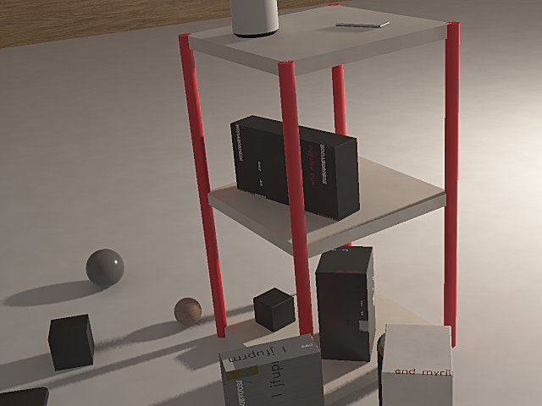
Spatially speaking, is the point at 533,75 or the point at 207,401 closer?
the point at 207,401

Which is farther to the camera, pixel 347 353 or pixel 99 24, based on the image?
pixel 99 24

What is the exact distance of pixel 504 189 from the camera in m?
1.483

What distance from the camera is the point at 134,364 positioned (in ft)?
3.450

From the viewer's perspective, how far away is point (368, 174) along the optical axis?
102.1cm

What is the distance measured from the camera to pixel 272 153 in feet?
3.077

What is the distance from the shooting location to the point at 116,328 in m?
1.140

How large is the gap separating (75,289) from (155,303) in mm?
150

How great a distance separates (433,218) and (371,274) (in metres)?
0.439

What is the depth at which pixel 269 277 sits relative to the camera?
4.073 feet

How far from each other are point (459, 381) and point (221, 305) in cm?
32.9

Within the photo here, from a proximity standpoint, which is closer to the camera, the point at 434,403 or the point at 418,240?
the point at 434,403

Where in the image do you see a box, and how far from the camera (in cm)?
(318, 166), 88.8 cm

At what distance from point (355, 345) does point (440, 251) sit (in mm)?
354

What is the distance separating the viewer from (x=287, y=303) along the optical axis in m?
1.068

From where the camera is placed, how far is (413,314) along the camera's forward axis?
108.0 cm

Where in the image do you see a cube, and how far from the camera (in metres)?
[71,342], 1.041 metres

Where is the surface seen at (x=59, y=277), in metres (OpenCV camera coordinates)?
(-0.351, 0.123, 1.304)

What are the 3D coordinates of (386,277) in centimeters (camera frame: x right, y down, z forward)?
(17.8, 11.6, 121.0)
